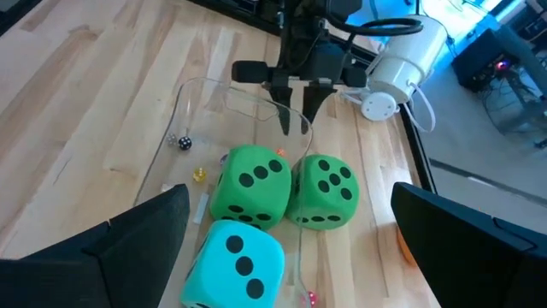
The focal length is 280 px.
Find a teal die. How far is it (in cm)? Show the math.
Location: (234, 276)
Edge pixels: (195, 259), (279, 284)
Apparent size = √((279 - 195)² + (284 - 259)²) = 88 px
Physical size ≈ 8.1 cm
Distance from the camera = focal length · physical size / apparent size = 280 · 8.1 / 88 = 25.8 cm
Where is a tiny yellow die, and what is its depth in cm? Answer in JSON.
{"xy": [200, 174], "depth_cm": 37.5}
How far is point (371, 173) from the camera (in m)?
0.510
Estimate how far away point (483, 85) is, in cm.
319.6
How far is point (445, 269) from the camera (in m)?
0.080
